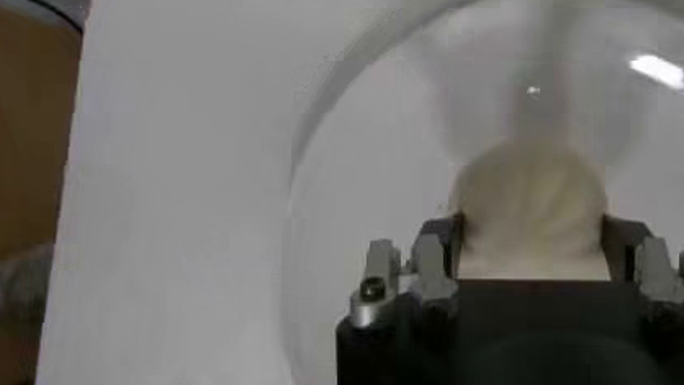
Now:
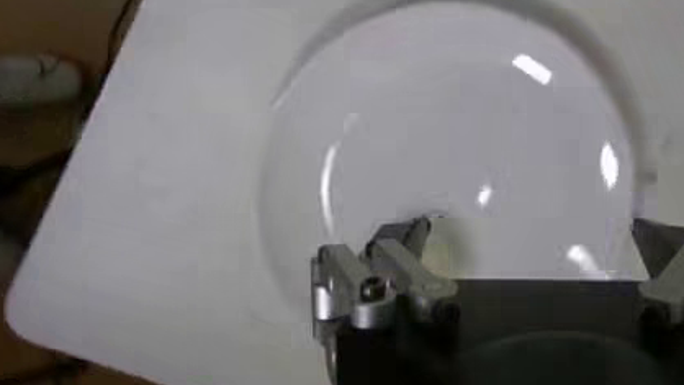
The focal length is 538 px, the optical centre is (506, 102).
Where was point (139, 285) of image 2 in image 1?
out of view
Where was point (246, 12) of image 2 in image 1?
[209, 108]
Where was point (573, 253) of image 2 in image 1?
out of view
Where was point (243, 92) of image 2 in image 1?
[233, 214]
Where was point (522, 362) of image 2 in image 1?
on the gripper
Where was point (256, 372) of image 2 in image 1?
out of view
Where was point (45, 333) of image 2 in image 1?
out of view
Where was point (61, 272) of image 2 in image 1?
out of view
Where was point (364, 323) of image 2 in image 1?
on the gripper
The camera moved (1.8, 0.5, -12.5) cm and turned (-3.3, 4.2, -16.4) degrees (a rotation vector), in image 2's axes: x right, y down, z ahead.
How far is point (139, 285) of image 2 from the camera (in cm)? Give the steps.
In image 1: out of view, so can't triangulate
Depth ≈ 43.9 cm
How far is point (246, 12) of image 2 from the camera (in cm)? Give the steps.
In image 1: (209, 108)
Lens distortion: small
Corrected for the turn = (209, 108) rotated by (3.3, -4.2, 16.4) degrees = (170, -17)
Parallax in x = 170 - 246 = -76 px
Pixels from centre = 170 - 506 = -336 px
Depth = (focal length * move right - pixels from centre * move ahead) / parallax = (538 * 1.8 - (-336) * (-12.5)) / (-76) = (968.4 - 4200) / (-76) = -3231.6 / (-76) = 42.5 cm
